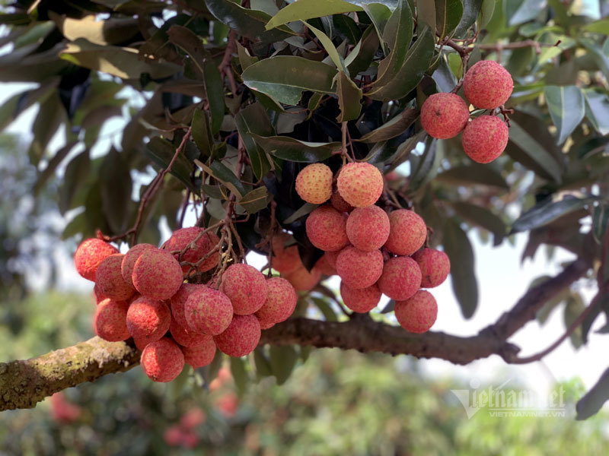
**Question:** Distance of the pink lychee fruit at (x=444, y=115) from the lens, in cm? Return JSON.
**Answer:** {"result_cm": 54.1}

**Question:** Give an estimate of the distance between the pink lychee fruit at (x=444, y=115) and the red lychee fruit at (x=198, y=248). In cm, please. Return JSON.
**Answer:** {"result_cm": 18.1}

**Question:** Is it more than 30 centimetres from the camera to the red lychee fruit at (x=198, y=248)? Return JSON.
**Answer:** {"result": true}

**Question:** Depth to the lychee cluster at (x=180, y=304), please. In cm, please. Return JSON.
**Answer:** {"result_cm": 55.6}

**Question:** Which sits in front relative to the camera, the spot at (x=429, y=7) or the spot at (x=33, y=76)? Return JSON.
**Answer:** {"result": "spot at (x=429, y=7)"}

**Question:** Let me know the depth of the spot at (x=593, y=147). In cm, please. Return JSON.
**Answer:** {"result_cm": 78.4}

